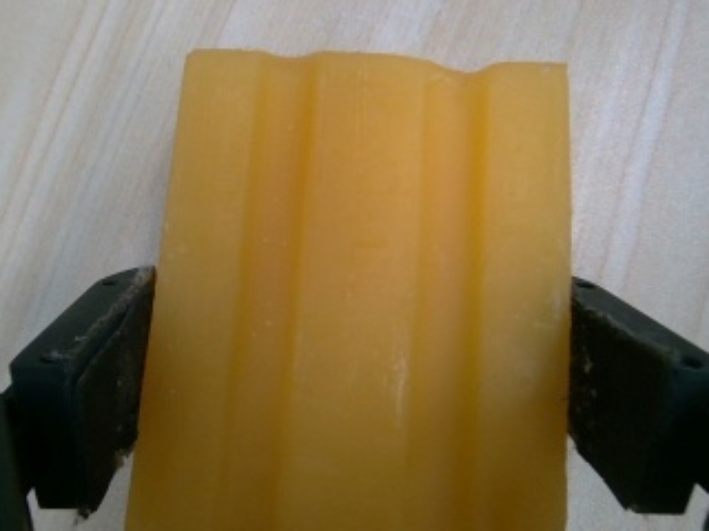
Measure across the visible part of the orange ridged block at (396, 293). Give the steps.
Real size: about 6.6 cm
Endpoints: (157, 290), (567, 296)
Size in pixels = sqrt((567 - 157)^2 + (296 - 290)^2) = 410 px
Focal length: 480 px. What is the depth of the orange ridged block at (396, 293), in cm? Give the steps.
Depth = focal length * real size / size in pixels = 480 * 6.6 / 410 = 7.7 cm
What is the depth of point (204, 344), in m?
0.077
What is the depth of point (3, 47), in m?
0.129
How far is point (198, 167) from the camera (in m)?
0.081
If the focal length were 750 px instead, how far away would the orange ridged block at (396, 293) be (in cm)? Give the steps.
Depth = focal length * real size / size in pixels = 750 * 6.6 / 410 = 12.1 cm
